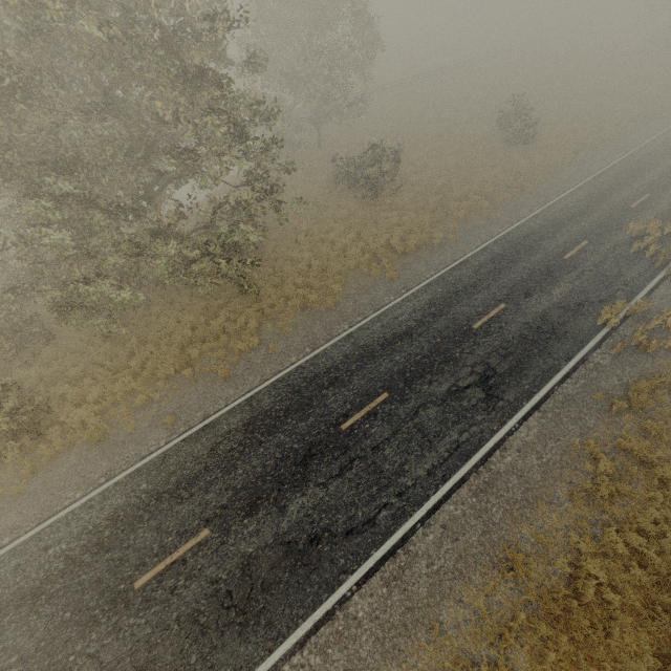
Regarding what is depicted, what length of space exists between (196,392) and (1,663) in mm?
8520

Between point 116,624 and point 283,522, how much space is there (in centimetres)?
481

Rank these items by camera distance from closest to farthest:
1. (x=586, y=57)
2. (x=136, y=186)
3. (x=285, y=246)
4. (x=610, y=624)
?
1. (x=610, y=624)
2. (x=136, y=186)
3. (x=285, y=246)
4. (x=586, y=57)

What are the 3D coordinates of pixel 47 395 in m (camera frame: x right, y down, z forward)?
(-12.27, 2.57, 14.30)

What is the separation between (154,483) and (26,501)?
15.0 ft

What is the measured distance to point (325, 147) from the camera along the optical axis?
31.1m

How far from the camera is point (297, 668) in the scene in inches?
322

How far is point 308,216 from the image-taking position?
22766 millimetres

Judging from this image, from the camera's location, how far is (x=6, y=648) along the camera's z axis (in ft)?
28.6

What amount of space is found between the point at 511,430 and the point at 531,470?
4.43 feet

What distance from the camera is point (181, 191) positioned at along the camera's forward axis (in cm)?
2903

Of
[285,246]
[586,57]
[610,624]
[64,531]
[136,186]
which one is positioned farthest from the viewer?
[586,57]

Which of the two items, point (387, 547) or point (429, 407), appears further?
point (429, 407)

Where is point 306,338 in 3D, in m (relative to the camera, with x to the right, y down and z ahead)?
(-1.34, 0.12, 15.58)

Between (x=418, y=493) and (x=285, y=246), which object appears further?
(x=285, y=246)

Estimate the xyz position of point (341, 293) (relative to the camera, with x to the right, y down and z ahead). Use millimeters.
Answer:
(299, -2201, 17391)

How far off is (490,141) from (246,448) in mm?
31758

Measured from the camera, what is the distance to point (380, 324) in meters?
15.5

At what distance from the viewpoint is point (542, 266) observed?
17109 millimetres

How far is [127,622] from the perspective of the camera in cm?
885

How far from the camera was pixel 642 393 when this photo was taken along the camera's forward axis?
12.0 m

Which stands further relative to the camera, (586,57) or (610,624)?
(586,57)

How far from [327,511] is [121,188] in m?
14.7
